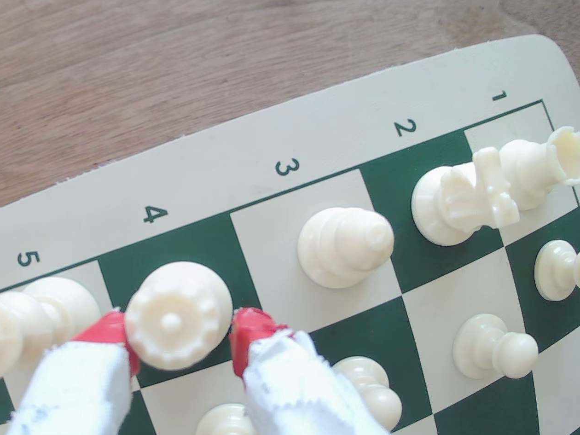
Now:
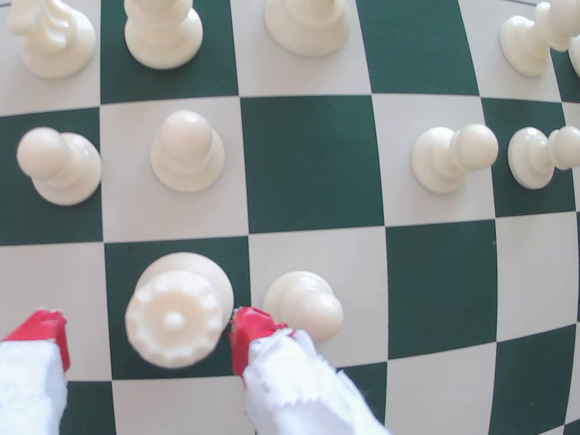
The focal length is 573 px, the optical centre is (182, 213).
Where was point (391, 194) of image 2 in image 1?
out of view
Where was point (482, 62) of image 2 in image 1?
[276, 298]
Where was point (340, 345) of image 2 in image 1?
out of view
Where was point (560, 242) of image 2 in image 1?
out of view
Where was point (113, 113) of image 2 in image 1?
out of view
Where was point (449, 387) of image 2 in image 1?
out of view
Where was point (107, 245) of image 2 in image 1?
out of view
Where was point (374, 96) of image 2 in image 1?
[146, 389]
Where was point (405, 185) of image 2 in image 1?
out of view
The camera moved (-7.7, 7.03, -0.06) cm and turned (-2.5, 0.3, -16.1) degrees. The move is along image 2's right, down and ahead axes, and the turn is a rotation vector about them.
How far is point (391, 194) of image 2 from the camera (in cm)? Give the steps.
Same point in image 1: out of view, so can't triangulate
Depth ~ 14.8 cm
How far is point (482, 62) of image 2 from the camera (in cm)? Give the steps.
Same point in image 1: (276, 298)
Lens distortion: too large to triangulate
Depth ~ 15.0 cm
